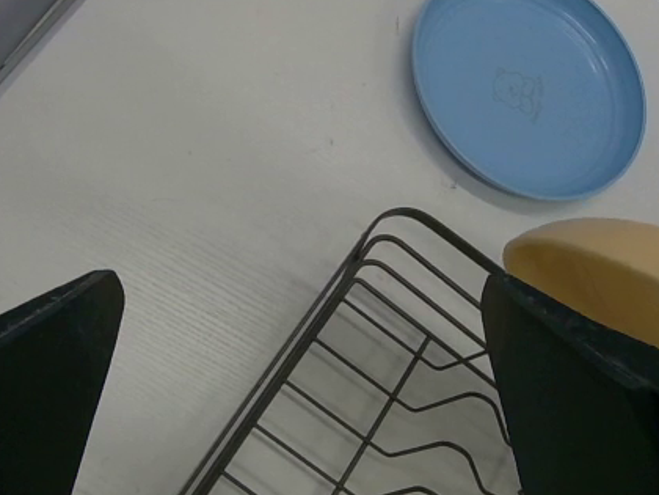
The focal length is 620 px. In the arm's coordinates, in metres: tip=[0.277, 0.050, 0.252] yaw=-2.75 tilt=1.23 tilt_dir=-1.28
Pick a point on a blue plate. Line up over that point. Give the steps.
Blue plate: pixel (527, 80)
Where the gripper would land: (207, 367)
Gap right in the image: about 0.237 m
Gap up in the image: about 0.227 m
Image right, in the arm's axes = (cos(yaw), sin(yaw)) = (cos(-2.75), sin(-2.75)) = (-0.924, -0.382)
Image up, in the arm's axes = (-sin(yaw), cos(yaw)) = (0.382, -0.924)
Move = gap right * image right + gap up * image up = 0.237 * (-0.924, -0.382) + 0.227 * (0.382, -0.924) = (-0.132, -0.300) m
Goal = tip + move = (0.277, 0.050) + (-0.132, -0.300) = (0.145, -0.250) m
Distance to move = sqrt((-0.132)^2 + (-0.300)^2) = 0.328 m
Lined up before moving (within 0.02 m)? 0.328 >= 0.02, so no
